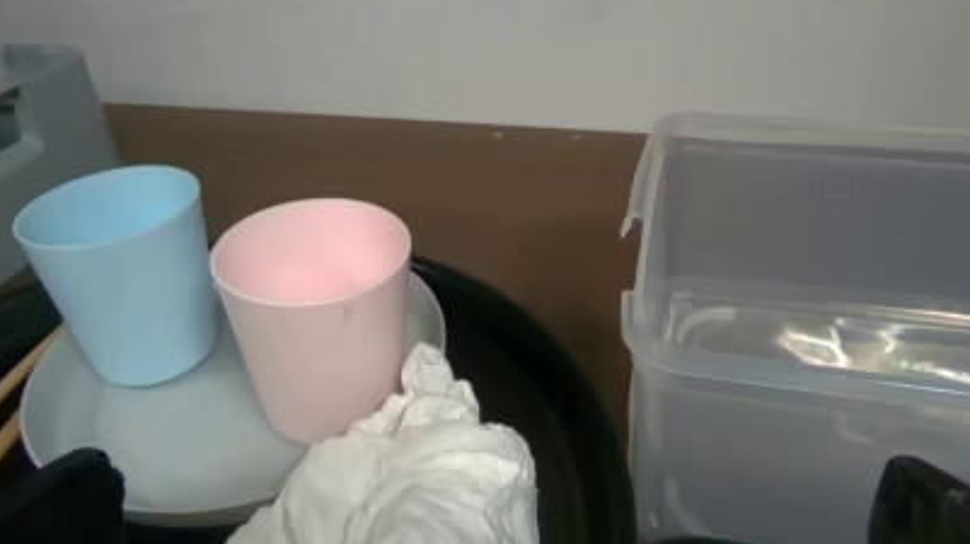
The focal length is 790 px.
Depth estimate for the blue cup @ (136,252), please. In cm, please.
32.1 cm

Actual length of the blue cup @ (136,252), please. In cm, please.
10.0 cm

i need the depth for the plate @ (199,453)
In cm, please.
33.1 cm

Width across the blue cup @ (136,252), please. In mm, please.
68 mm

